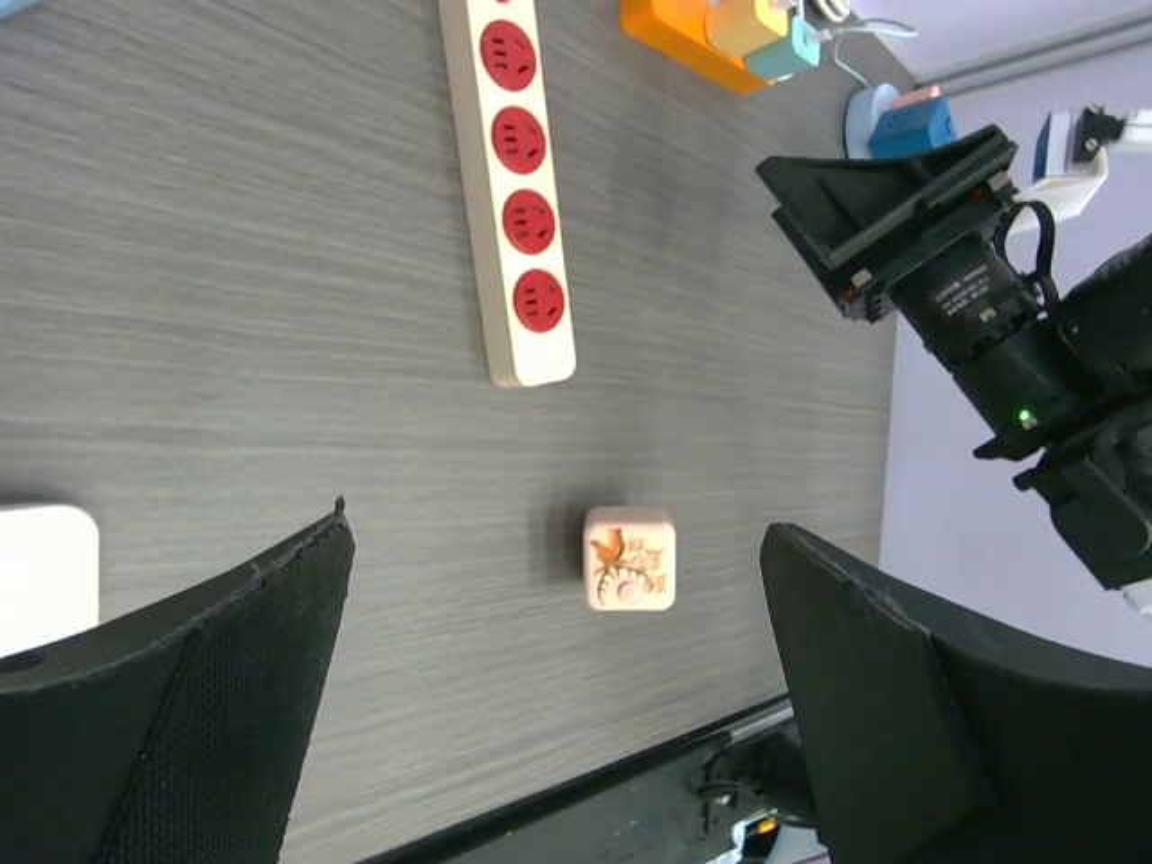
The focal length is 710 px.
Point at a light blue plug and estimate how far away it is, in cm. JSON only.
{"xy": [789, 54], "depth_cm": 52.5}
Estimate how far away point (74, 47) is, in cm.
27.6
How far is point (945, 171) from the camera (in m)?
0.351
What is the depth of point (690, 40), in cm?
50.2
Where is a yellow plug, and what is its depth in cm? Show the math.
Position in the image: (742, 26)
Edge pixels: (706, 28), (787, 28)
Apparent size = 787 - 706 = 81 px
Physical size ≈ 5.7 cm
Distance from the camera = focal length * physical size / apparent size = 710 * 5.7 / 81 = 50.0 cm
